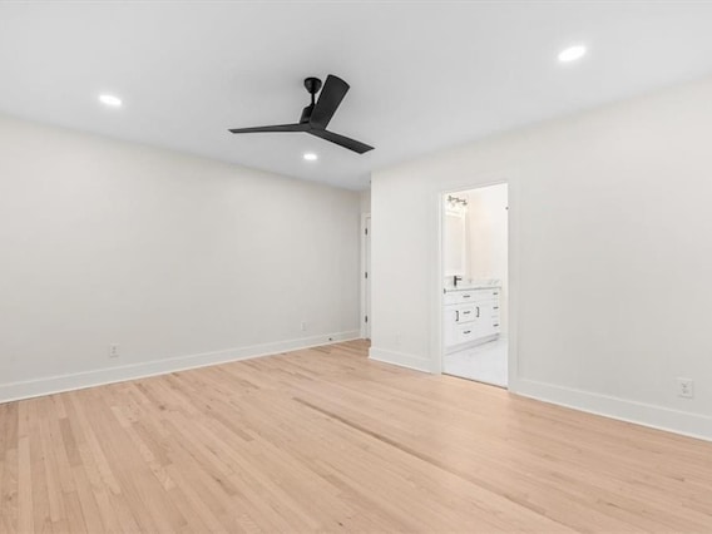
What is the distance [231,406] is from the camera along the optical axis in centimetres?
287

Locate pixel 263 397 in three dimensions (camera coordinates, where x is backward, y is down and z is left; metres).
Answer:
(-3.08, 1.18, 0.84)

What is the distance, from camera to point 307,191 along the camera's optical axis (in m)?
5.23

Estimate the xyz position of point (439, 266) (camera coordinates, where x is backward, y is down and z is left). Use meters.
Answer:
(-3.94, -0.01, -0.93)

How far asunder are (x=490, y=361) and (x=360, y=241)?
276 cm

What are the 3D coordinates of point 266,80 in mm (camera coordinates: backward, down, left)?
(-2409, -1310, 636)

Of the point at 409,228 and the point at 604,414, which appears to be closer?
the point at 604,414

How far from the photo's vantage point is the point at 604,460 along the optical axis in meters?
2.13

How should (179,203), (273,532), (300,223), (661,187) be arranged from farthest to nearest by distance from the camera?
(300,223)
(179,203)
(661,187)
(273,532)

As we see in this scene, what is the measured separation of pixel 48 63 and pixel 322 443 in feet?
10.1

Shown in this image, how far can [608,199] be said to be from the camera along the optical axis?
2849 millimetres

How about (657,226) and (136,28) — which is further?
(657,226)

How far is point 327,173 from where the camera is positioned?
4826 mm

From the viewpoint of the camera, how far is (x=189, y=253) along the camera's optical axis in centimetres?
401

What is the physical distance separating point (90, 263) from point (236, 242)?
1.57m

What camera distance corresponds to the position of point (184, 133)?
3.33 metres

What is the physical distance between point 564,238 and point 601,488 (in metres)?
1.90

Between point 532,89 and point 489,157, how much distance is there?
3.10 feet

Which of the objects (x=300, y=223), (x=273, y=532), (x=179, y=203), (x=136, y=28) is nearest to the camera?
(x=273, y=532)

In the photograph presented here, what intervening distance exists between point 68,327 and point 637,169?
5.07 meters

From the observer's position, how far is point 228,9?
5.74ft

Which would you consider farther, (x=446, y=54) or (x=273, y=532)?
(x=446, y=54)

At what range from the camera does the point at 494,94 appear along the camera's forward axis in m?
2.67
